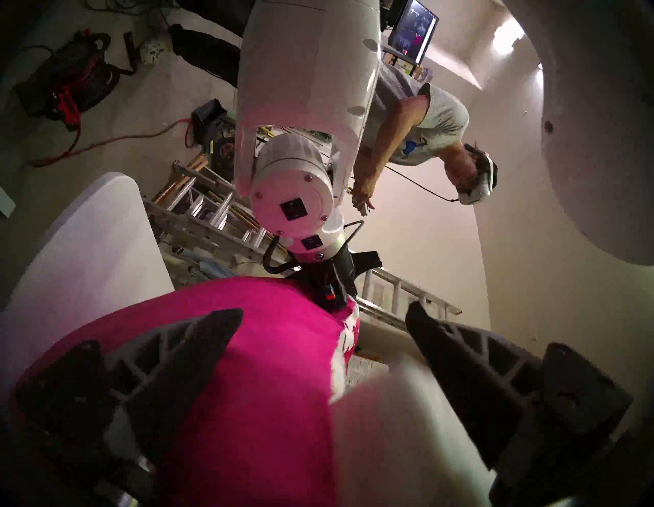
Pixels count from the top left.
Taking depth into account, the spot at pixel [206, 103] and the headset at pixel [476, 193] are 6.0 ft apart.
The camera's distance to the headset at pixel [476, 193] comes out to 3.5 ft.
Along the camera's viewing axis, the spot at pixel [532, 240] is 7.5 ft out.
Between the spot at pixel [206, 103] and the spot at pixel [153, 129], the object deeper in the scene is the spot at pixel [206, 103].
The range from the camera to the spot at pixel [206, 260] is 5.1 ft.
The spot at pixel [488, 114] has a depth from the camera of 12.0 ft.
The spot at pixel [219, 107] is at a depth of 5.9 ft.
